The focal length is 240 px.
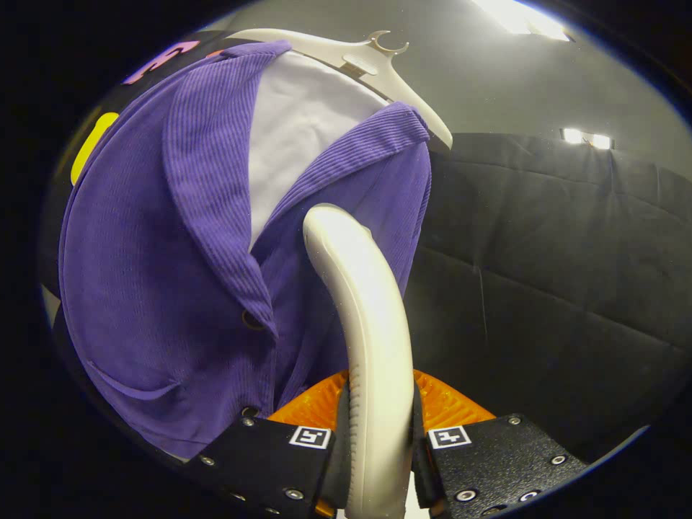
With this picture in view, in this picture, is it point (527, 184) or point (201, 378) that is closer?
point (201, 378)

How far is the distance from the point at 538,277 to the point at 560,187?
1.052 ft

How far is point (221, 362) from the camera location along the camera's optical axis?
14.6cm

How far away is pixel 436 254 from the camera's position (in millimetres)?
674

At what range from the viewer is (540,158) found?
0.489 meters

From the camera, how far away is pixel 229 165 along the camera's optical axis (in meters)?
0.131

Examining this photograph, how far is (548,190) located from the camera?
18.02 inches

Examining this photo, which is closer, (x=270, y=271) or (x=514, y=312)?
(x=270, y=271)

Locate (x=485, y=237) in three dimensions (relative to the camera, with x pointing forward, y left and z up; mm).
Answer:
(575, -385, 75)

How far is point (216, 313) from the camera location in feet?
0.461

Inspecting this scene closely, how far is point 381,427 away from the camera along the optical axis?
7.9 cm

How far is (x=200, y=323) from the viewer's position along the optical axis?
13.8 cm

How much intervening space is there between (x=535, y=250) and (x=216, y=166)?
651 millimetres

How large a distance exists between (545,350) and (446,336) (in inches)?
10.84

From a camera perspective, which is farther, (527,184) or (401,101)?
(527,184)

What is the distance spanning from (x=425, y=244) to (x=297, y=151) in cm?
61.5

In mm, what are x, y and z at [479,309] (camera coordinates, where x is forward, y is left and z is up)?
(524, -340, -147)

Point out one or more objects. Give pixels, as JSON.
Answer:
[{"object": "white garment steamer", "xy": [366, 317]}, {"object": "purple jacket", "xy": [151, 274]}, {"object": "white hanger", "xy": [374, 61]}]
